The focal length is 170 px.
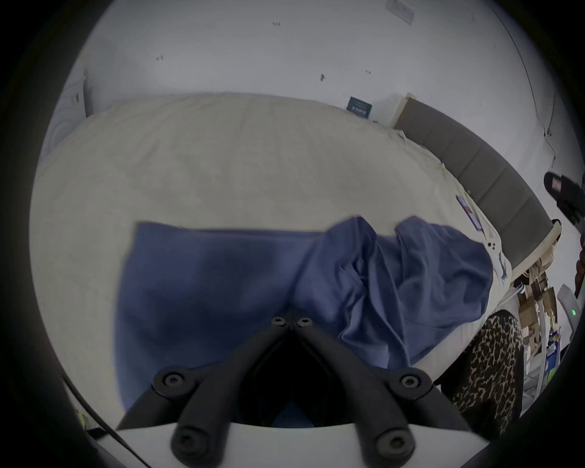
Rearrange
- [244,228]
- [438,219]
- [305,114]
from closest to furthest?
[244,228]
[438,219]
[305,114]

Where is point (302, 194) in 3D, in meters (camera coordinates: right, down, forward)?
(0.012, -0.051, 0.217)

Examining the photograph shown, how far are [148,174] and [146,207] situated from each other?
71mm

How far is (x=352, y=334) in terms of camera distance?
4.36 inches

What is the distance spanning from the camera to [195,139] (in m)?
0.245

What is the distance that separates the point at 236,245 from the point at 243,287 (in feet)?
0.118

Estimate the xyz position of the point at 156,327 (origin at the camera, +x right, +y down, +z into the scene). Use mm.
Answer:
(-96, 66, 85)

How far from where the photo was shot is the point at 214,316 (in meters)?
0.104

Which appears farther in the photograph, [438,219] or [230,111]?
[230,111]

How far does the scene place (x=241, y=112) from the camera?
380 millimetres

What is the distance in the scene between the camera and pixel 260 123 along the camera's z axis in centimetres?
34.6

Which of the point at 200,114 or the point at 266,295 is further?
the point at 200,114

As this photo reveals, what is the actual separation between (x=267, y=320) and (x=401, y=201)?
1.034ft

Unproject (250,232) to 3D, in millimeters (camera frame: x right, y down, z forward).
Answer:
(-40, -2, 162)

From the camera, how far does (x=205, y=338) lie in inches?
3.72

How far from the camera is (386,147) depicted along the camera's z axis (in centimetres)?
49.5

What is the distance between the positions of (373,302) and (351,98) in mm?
1228

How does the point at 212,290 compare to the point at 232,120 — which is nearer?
the point at 212,290

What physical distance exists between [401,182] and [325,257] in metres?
0.339

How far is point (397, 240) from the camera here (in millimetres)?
185

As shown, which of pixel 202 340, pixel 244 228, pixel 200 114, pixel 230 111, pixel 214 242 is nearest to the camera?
pixel 202 340

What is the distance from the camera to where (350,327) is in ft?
0.364

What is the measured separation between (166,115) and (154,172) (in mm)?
319
